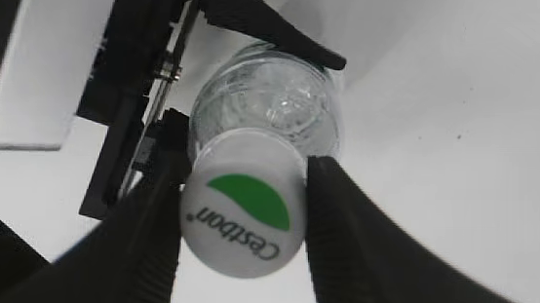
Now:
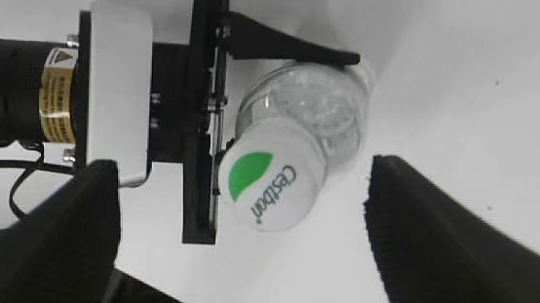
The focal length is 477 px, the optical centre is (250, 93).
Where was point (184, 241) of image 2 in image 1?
[82, 212]
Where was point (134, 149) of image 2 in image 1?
[58, 107]
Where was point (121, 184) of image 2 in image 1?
[28, 147]
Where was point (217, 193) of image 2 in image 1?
[138, 168]
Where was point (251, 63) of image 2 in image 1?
[221, 31]
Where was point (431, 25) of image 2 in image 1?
[421, 49]
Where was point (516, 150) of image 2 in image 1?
[459, 201]
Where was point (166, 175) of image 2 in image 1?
[82, 123]
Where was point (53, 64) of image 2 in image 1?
out of view
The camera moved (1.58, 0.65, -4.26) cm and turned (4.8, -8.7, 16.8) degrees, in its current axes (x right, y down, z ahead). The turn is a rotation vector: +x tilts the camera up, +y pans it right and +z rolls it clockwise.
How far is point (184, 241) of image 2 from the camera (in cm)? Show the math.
Match in image 1: (82, 212)
Lens distortion: small
With the camera's turn undone = (82, 212) rotated by (-4.8, 8.7, -16.8) degrees = (202, 283)
Shift in y = 283 - 241 = 42 px
Pixels from centre = 283 - 93 = 190 px
Depth = (focal length · move down - pixels from centre · move ahead) / shift = (477 · 0.65 - 190 · (-4.26)) / 42 = (310.05 - (-809.4)) / 42 = 1119.45 / 42 = 26.7 cm
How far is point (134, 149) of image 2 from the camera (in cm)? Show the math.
Match in image 1: (58, 107)
Lens distortion: small
With the camera's turn undone = (58, 107) rotated by (-4.8, 8.7, -16.8) degrees = (153, 188)
Shift in y = 188 - 149 = 39 px
Pixels from centre = 188 - 93 = 95 px
Depth = (focal length · move down - pixels from centre · move ahead) / shift = (477 · 0.65 - 95 · (-4.26)) / 39 = (310.05 - (-404.7)) / 39 = 714.75 / 39 = 18.3 cm
